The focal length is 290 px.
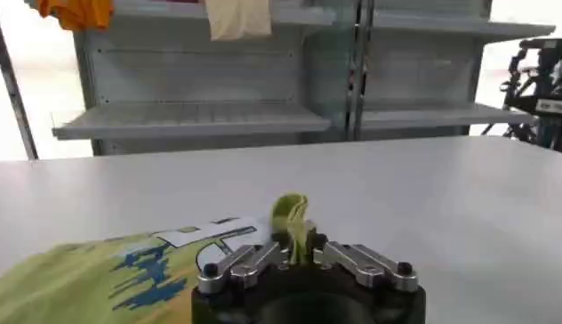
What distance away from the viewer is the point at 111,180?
0.413m

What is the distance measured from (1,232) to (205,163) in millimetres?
258

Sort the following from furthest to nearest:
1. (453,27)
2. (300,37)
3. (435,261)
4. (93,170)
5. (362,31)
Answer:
(300,37)
(453,27)
(362,31)
(93,170)
(435,261)

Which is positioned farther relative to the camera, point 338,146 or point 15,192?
point 338,146

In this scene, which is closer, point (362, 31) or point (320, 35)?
point (362, 31)

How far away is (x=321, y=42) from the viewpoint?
3.757 ft

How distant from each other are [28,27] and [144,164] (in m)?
1.299

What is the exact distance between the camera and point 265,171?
0.462 meters

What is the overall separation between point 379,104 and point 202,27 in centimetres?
86.0

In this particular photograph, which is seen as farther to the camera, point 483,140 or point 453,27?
point 453,27

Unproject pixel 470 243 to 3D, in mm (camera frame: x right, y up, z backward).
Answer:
(197, -84, -301)

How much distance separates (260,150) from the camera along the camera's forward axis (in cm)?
55.3

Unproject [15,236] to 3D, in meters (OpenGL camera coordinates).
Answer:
(-0.263, -0.074, -0.288)

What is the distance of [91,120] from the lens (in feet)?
3.232

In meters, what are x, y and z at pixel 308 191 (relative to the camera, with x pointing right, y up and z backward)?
(0.037, -0.041, -0.401)

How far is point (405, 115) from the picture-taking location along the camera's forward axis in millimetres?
1223

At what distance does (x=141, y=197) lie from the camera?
371 millimetres

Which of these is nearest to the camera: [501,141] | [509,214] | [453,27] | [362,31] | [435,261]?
[435,261]

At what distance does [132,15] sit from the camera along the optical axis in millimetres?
866

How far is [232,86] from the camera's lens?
1.326 metres

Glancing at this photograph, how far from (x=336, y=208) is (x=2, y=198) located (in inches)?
16.15

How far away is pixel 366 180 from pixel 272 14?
28.23 inches

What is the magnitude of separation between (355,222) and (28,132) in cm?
90.2
